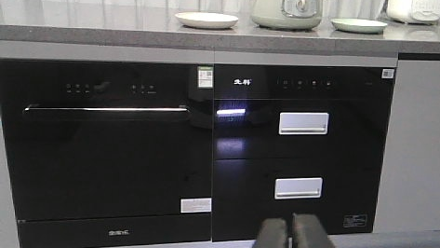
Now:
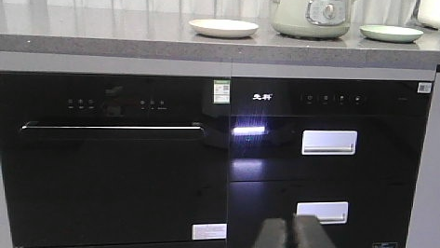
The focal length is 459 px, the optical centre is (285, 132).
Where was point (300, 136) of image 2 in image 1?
[277, 117]
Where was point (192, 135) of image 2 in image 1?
[179, 117]
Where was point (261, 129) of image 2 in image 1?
[242, 111]
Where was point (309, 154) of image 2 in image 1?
[285, 134]
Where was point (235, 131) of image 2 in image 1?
[219, 113]
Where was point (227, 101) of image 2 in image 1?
[210, 85]
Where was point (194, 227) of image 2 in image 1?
[182, 201]
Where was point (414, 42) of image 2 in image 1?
[380, 33]
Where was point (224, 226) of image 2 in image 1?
[209, 200]
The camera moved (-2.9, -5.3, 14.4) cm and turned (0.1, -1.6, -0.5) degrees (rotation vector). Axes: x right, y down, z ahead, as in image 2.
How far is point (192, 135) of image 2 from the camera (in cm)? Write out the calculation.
Match in image 1: (179, 117)
Lens distortion: small
With the camera's turn undone = (179, 117) rotated by (-0.1, 1.6, 0.5) degrees = (193, 117)
Parallax in y = 117 − 135 = -18 px
Pixels from centre = 117 − 132 = -15 px
Depth = (focal length × move down − pixels from centre × move ahead) ÷ parallax = (459 × (-5.3) − (-15) × 14.4) ÷ (-18) = (-2432.7 − (-216)) ÷ (-18) = -2216.7 ÷ (-18) = 123.1 cm
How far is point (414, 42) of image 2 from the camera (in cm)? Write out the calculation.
Match in image 1: (380, 33)
Lens distortion: small
With the camera's turn undone = (380, 33) rotated by (-0.1, 1.6, 0.5) degrees = (394, 34)
Parallax in x = 394 − 414 = -20 px
Pixels from centre = 394 − 285 = 109 px
Depth = (focal length × move right − pixels from centre × move ahead) ÷ parallax = (459 × (-2.9) − 109 × 14.4) ÷ (-20) = (-1331.1 − 1569.6) ÷ (-20) = -2900.7 ÷ (-20) = 145.0 cm
